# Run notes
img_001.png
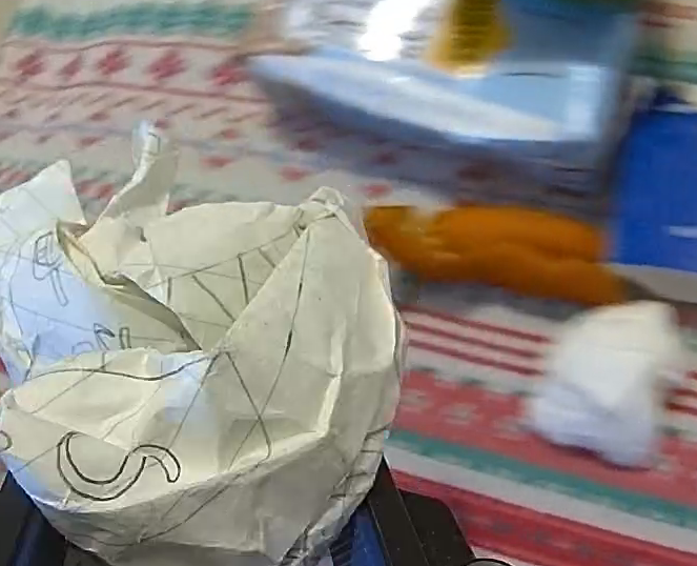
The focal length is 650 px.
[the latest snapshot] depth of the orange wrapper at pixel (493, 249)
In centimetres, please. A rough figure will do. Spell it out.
nineteen centimetres
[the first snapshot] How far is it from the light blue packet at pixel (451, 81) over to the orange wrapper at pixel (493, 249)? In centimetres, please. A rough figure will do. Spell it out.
five centimetres
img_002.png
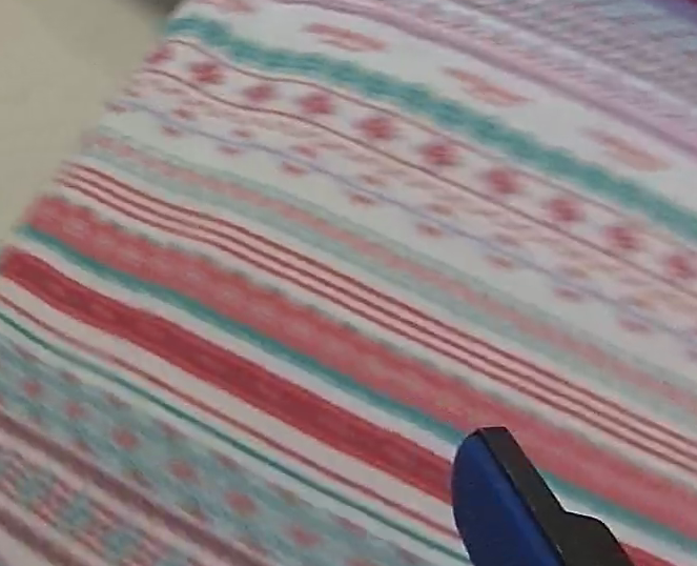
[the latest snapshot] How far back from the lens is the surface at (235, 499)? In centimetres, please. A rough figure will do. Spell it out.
twenty-one centimetres
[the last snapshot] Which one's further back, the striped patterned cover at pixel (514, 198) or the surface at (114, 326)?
the striped patterned cover at pixel (514, 198)
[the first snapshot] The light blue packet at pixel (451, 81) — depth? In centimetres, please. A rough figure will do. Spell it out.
seventeen centimetres
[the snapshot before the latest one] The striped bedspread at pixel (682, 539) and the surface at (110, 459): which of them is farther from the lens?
the striped bedspread at pixel (682, 539)
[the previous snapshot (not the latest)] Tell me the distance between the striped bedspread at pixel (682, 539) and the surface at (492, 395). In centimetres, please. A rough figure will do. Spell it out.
seven centimetres
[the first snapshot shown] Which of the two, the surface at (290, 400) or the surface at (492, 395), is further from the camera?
the surface at (492, 395)
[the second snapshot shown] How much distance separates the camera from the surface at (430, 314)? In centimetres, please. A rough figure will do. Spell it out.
twenty-five centimetres
